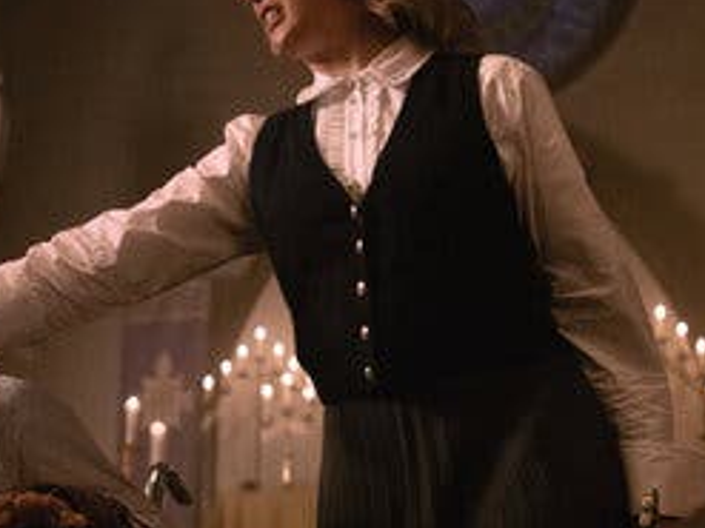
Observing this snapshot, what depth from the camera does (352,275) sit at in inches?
60.7

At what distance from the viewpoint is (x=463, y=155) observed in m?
1.53

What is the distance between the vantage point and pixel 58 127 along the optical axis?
8922 millimetres

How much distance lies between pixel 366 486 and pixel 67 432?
485 millimetres

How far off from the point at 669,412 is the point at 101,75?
7767 millimetres

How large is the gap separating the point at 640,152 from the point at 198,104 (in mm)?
2540

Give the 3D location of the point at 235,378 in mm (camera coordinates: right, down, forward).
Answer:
(-635, 619, 7835)

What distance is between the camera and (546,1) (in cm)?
850

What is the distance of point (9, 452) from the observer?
178 cm

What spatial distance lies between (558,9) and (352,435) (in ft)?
23.6

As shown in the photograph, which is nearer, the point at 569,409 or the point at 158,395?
the point at 569,409

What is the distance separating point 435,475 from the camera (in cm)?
146

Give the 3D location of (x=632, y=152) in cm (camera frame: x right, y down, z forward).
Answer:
(146, -58, 785)

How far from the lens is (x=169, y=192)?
1.72 m

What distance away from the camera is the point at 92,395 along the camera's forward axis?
8.19 meters

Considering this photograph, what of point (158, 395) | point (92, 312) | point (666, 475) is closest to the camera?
point (666, 475)

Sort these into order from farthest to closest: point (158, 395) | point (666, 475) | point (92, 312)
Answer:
point (158, 395)
point (92, 312)
point (666, 475)

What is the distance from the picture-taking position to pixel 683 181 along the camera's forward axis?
771 centimetres

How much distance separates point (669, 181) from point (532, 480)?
6.51m

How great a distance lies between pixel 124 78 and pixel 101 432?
2.21m

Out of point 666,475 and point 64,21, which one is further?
point 64,21

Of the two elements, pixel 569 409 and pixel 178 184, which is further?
pixel 178 184

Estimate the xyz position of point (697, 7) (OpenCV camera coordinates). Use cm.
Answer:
(184, -137, 805)
